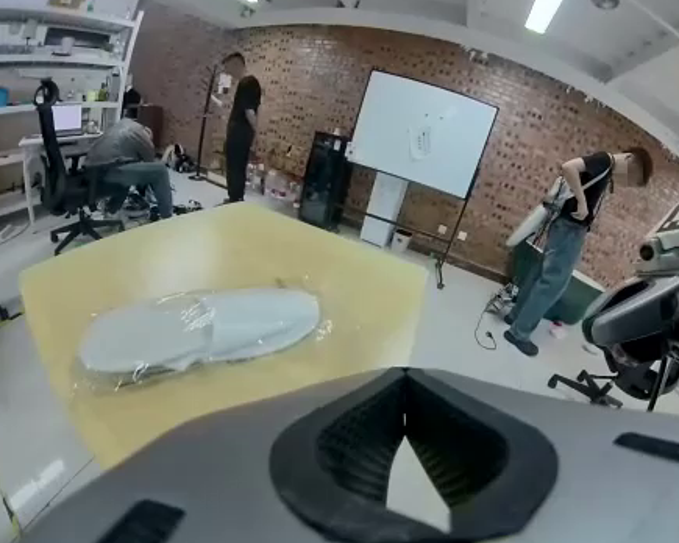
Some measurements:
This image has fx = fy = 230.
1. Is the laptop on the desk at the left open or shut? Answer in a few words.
open
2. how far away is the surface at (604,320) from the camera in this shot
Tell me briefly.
Close to 10.6cm.
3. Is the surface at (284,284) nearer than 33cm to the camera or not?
No
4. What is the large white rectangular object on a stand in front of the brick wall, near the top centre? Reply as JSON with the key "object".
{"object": "whiteboard"}
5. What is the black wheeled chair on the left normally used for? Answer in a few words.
sitting at a desk
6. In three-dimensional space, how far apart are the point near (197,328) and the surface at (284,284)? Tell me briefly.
Roughly 16.8cm in a straight line.
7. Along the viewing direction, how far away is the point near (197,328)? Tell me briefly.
Depth: 27.1cm.
